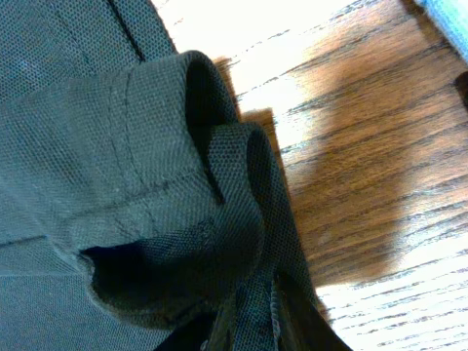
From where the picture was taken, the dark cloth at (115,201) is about 7.8 cm away.
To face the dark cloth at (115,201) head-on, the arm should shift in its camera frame up.
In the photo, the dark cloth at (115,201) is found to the left of the gripper.
